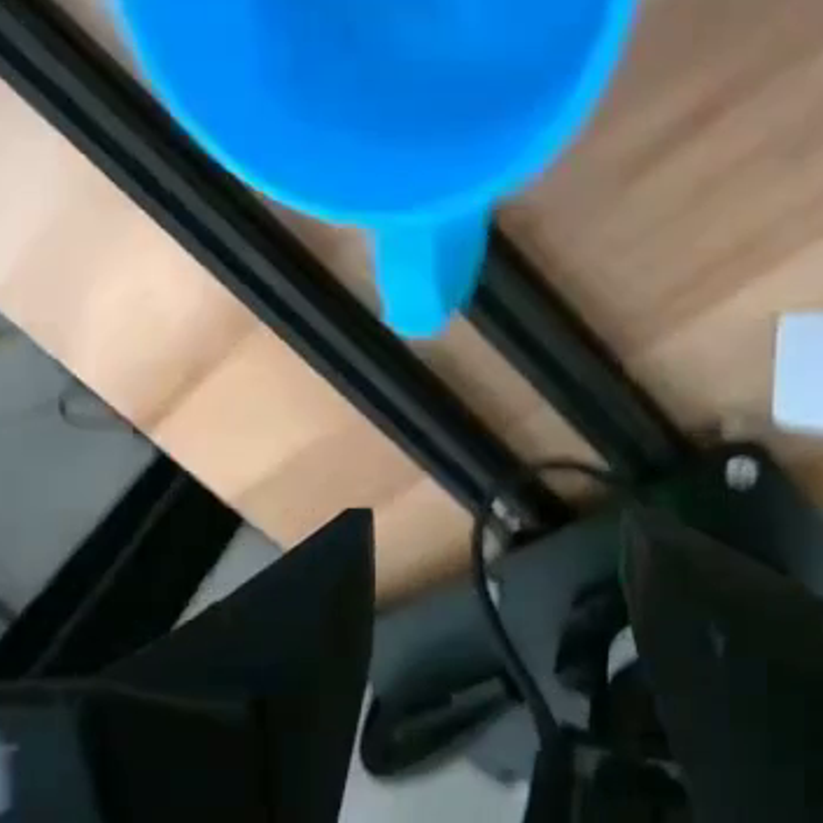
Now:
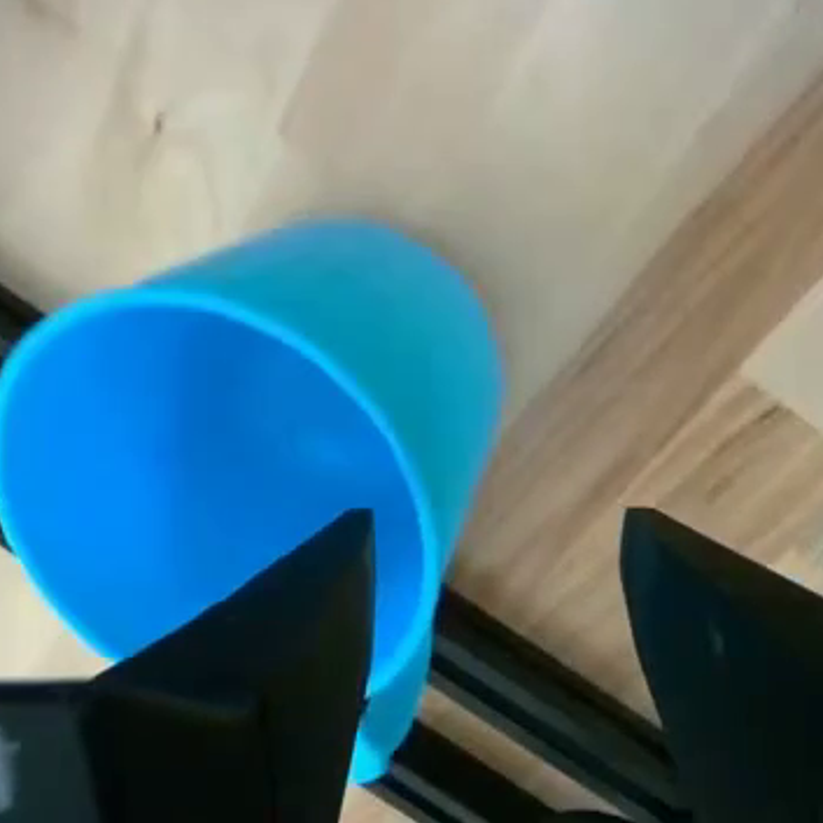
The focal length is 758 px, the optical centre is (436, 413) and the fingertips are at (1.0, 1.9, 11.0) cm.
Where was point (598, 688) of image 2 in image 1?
[610, 348]
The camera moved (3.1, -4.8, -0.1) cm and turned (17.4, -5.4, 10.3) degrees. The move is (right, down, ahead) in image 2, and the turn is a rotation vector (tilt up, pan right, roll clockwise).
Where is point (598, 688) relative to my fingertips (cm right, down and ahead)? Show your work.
In image 1: (610, 348)
Lens distortion: small
Corrected for the turn = (610, 348) rotated by (-17.4, 5.4, -10.3) degrees = (696, 543)
Parallax in y = 543 - 688 = -145 px
Pixels from centre = 543 - 413 = 130 px
Depth = (focal length * move down - pixels from centre * move ahead) / parallax = (758 * (-4.8) - 130 * (-0.1)) / (-145) = (-3638.4 - (-13)) / (-145) = -3625.4 / (-145) = 25.0 cm
Right of the camera = (x - centre x) * depth / focal length = (598 - 436) * 25.0 / 758 = 5.3 cm
Down from the camera = (y - centre y) * depth / focal length = (688 - 413) * 25.0 / 758 = 9.1 cm
From the fingertips = (right, down, depth) - fingertips = (5.3, 9.1, 25.0) - (1.0, 1.9, 11.0) = (4.3, 7.2, 14.0) cm
If I closed now, would that point be between the fingertips? no
